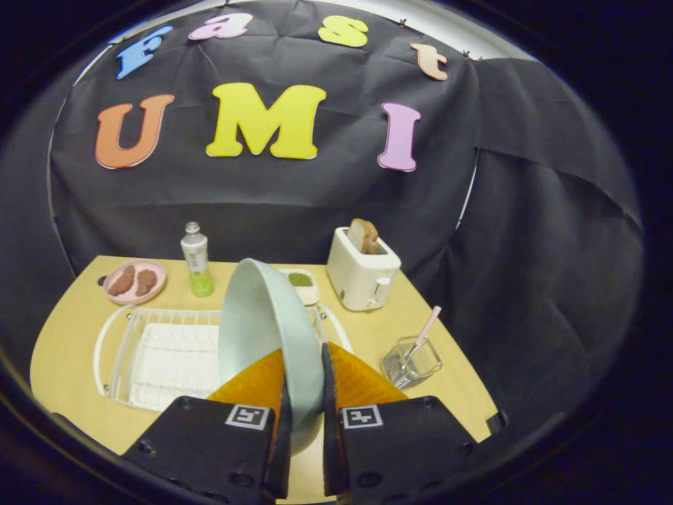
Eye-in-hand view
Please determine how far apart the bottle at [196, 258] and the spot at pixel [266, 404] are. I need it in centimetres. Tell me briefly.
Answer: That's roughly 50.7 cm.
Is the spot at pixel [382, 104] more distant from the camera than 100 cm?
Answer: No.
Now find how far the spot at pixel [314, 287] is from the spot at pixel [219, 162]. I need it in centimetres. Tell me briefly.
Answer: I get 54.0 cm.
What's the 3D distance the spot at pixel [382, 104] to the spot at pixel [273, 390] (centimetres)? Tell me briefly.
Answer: Close to 88.7 cm.
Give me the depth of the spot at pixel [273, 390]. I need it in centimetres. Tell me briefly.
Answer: It's about 8.1 cm away.
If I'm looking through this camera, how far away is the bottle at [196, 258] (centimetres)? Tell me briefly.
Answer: About 46.9 cm from the camera.
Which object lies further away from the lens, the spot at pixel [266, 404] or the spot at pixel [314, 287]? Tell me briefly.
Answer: The spot at pixel [314, 287] lies farther out.
